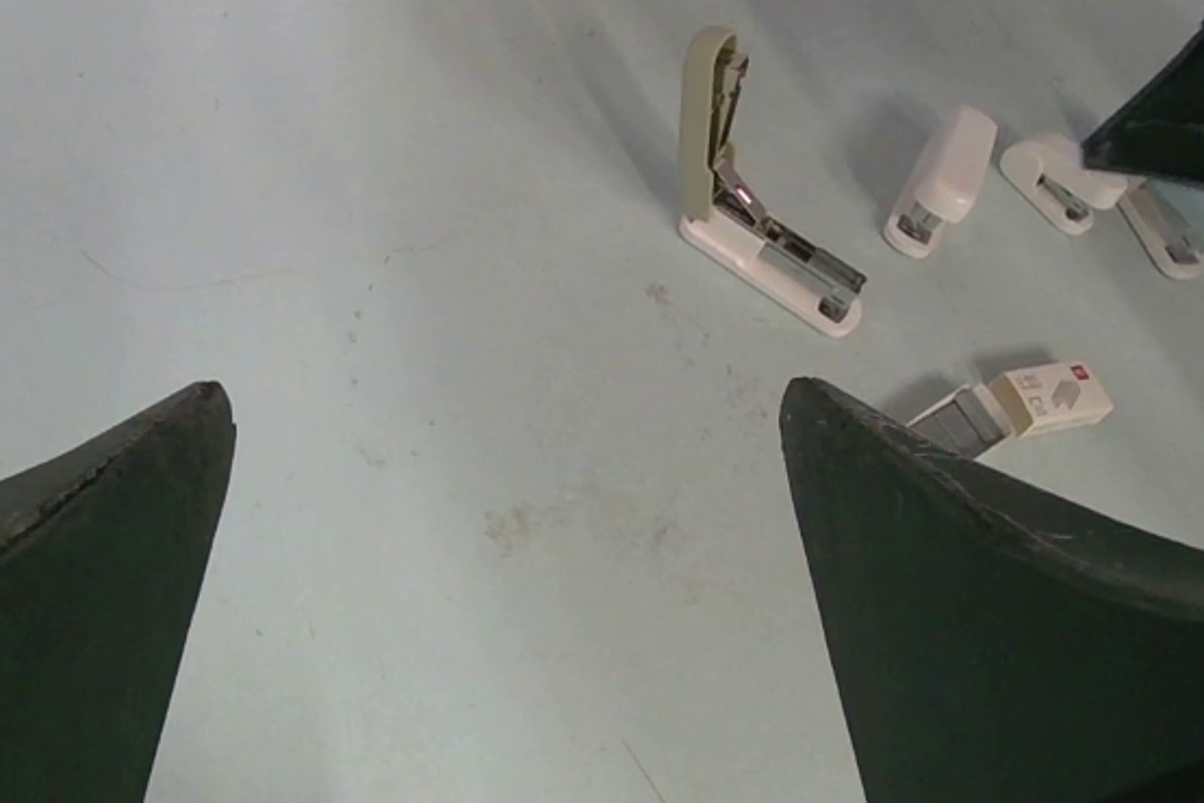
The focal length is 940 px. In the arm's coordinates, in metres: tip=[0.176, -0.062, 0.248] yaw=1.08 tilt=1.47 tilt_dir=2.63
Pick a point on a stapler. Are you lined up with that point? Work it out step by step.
Stapler: at (740, 237)
Spot straight below the gripper: (386, 683)
Offset right in the image ≈ 0.165 m
Offset up in the image ≈ 0.216 m
Image right, in the arm's axes = (cos(yaw), sin(yaw)) = (cos(1.08), sin(1.08)) = (0.471, 0.882)
Image up, in the arm's axes = (-sin(yaw), cos(yaw)) = (-0.882, 0.471)
Move = offset right × image right + offset up × image up = 0.165 × (0.471, 0.882) + 0.216 × (-0.882, 0.471) = (-0.113, 0.247) m
Goal = tip + move = (0.176, -0.062) + (-0.113, 0.247) = (0.063, 0.185) m
Length of the move = √((-0.113)² + 0.247²) = 0.272 m
Lined up (within 0.02 m)? 0.272 ≥ 0.02, so no
